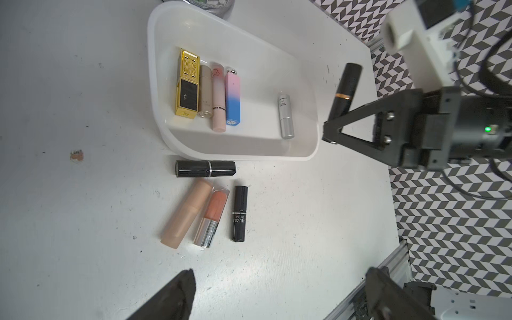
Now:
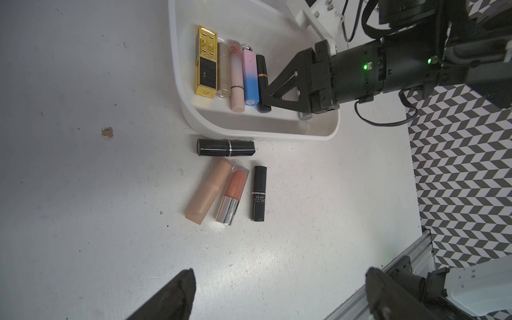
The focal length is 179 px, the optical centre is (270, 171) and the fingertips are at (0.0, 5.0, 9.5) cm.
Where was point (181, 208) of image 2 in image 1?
[156, 233]
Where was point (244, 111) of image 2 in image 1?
[225, 131]
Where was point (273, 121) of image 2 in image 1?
[255, 140]
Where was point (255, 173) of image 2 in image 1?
[235, 193]
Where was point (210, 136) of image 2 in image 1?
[189, 157]
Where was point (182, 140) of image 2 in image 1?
[159, 161]
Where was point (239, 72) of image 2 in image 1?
[222, 94]
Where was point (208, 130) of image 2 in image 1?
[186, 153]
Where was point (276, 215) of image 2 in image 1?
[258, 234]
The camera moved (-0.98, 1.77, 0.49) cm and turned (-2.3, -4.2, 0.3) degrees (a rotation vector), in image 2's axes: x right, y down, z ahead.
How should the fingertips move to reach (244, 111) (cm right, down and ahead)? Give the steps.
Match in image 1: (225, 131)
Lens distortion: small, but non-square pixels can throw off triangulation
Depth: about 28.6 cm
Right of the camera: about -4.1 cm
Down from the camera: about -8.9 cm
Offset = (right, down, depth) - fingertips = (-4.1, -8.9, 28.6) - (0.0, 5.0, 9.5) = (-4.1, -13.9, 19.1) cm
Between the fingers? no
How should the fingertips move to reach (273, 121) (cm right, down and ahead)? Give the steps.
Match in image 1: (255, 140)
Lens distortion: small, but non-square pixels can throw off triangulation
Depth: about 31.7 cm
Right of the camera: about 0.6 cm
Down from the camera: about -8.3 cm
Offset = (right, down, depth) - fingertips = (0.6, -8.3, 31.7) - (0.0, 5.0, 9.5) = (0.6, -13.3, 22.2) cm
Between the fingers? no
